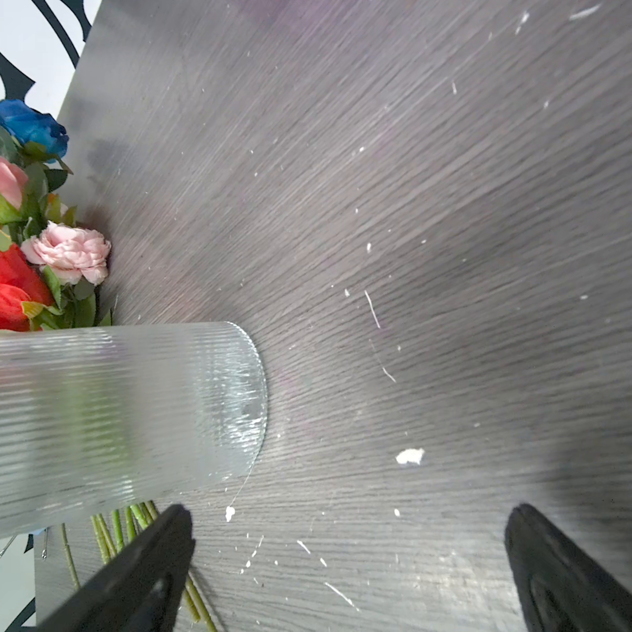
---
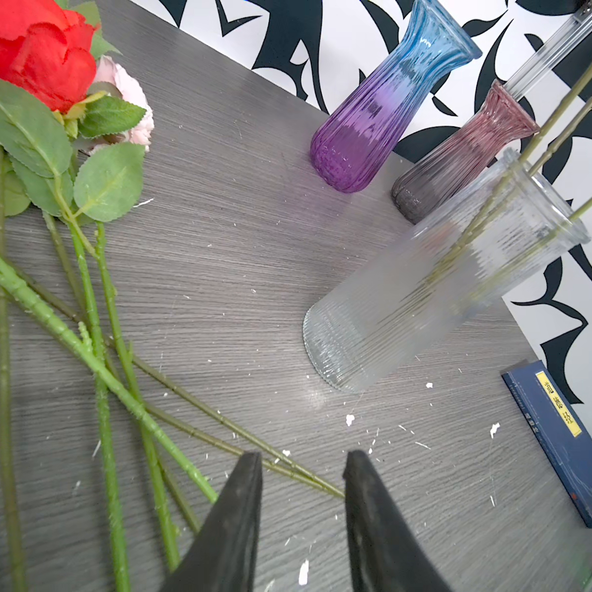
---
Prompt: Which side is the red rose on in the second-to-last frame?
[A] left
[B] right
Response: A

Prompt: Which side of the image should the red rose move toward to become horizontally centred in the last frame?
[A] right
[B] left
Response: A

